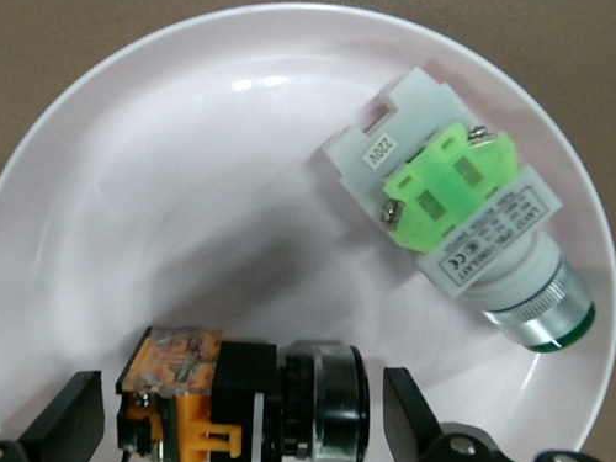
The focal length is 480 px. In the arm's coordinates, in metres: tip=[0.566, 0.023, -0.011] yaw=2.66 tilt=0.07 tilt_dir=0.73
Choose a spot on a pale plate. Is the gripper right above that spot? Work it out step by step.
Pale plate: at (170, 195)
Where the gripper would land: (242, 377)
Gap right in the picture ≈ -0.020 m
Gap up in the picture ≈ 0.065 m
Picture right, in the arm's axes = (cos(yaw), sin(yaw)) = (cos(2.66), sin(2.66)) = (-0.886, 0.463)
Picture up, in the arm's axes = (-sin(yaw), cos(yaw)) = (-0.463, -0.886)
Move = gap right · picture right + gap up · picture up = -0.020 · (-0.886, 0.463) + 0.065 · (-0.463, -0.886) = (-0.012, -0.067) m
Goal = tip + move = (0.566, 0.023) + (-0.012, -0.067) = (0.554, -0.044) m
Distance to move = √((-0.012)² + (-0.067)²) = 0.068 m
Lined up (within 0.02 m)? 0.068 ≥ 0.02, so no
